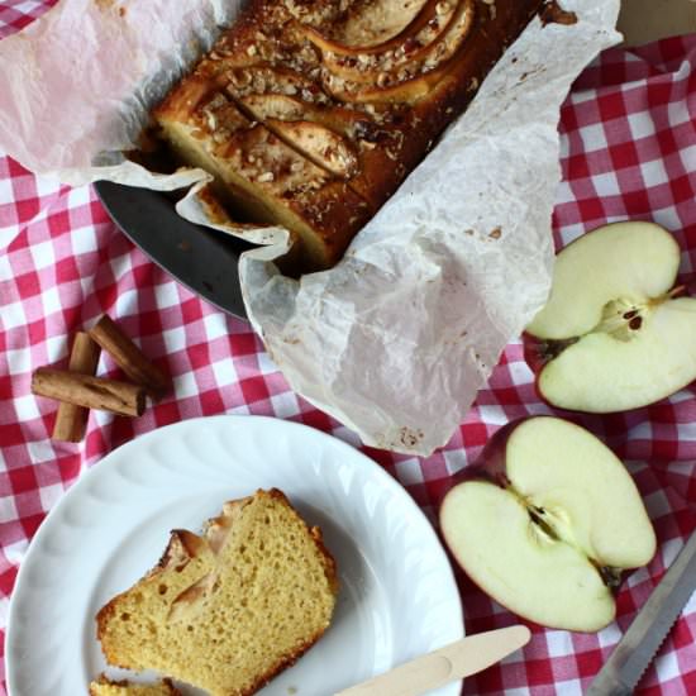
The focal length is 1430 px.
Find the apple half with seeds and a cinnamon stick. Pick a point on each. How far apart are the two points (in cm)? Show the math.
Apple half with seeds: at (548, 523), depth ≈ 53.3 cm
Cinnamon stick: at (89, 391), depth ≈ 53.9 cm
Difference in the image plane ≈ 17.9 cm
Depth difference = 53.9 - 53.3 = 0.6 cm
Straight-line distance = √(difference in the image plane² + depth difference²) = √(17.9² + 0.6²) = 17.9 cm
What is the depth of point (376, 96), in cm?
49.7
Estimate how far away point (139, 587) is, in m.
0.538
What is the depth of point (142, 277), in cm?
55.9
